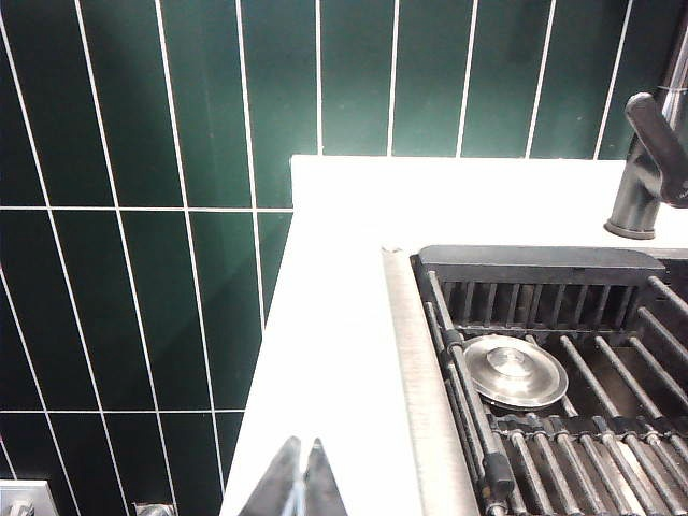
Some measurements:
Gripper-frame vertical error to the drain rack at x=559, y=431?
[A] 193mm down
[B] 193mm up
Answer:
[A]
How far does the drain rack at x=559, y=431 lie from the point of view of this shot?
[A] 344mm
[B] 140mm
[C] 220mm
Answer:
[A]
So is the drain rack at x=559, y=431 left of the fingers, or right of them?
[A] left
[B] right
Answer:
[B]
